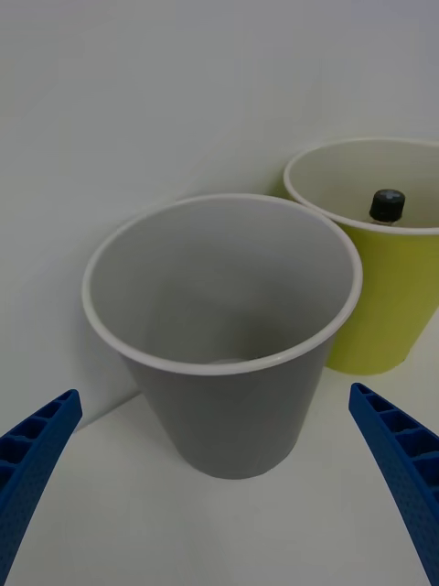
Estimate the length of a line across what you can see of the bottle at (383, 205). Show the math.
Real size: about 2.9 cm
Endpoints: (371, 203), (401, 210)
Size in the image = sqrt((401 - 371)^2 + (210 - 203)^2) = 31 px
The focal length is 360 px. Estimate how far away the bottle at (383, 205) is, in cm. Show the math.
Depth = focal length * real size / size in the image = 360 * 2.9 / 31 = 33.7 cm
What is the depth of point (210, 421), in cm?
27.1
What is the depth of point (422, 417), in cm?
40.1
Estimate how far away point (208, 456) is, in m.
0.334
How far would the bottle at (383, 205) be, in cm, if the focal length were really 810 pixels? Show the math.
Depth = focal length * real size / size in the image = 810 * 2.9 / 31 = 75.8 cm
